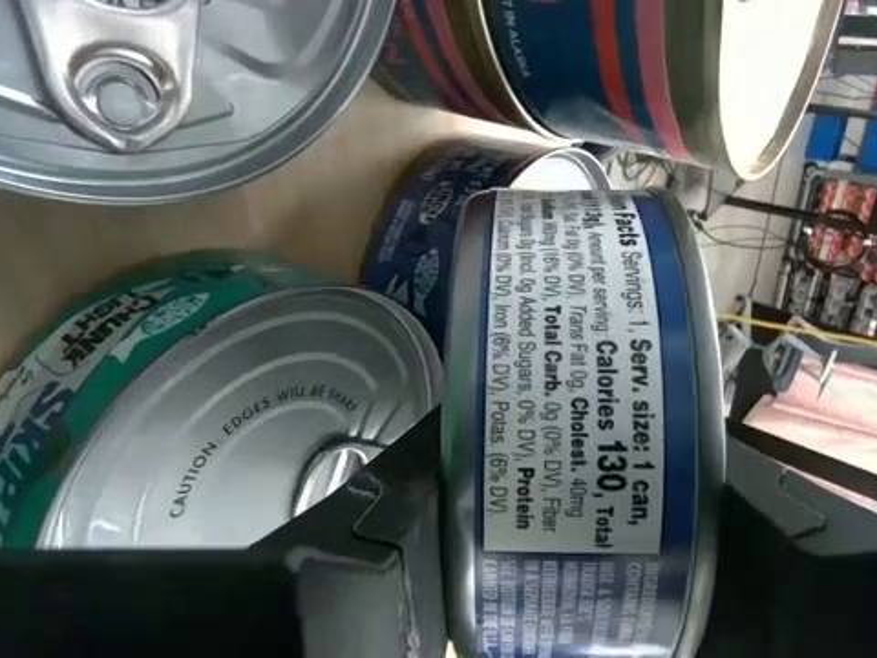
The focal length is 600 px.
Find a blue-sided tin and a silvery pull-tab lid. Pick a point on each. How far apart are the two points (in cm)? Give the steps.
Blue-sided tin: at (587, 459), depth ≈ 7.6 cm
Silvery pull-tab lid: at (112, 44), depth ≈ 6.9 cm
Offset in the image plane ≈ 7.5 cm
Depth offset = 7.6 − 6.9 = 0.7 cm
Total distance = √(offset in the image plane² + depth offset²) = √(7.5² + 0.7²) = 7.5 cm
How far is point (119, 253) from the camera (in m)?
0.105
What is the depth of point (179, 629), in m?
0.035
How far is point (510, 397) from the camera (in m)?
0.078
